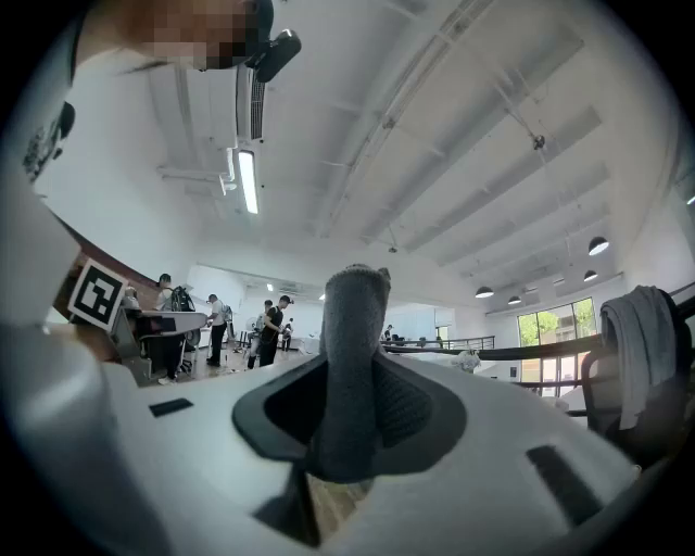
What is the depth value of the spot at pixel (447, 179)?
Depth: 2.42 metres.
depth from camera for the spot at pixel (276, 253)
The depth is 3.61 metres.
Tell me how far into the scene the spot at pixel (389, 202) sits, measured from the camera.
Looks like 3.11 metres.
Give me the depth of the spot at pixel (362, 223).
About 3.80 metres.
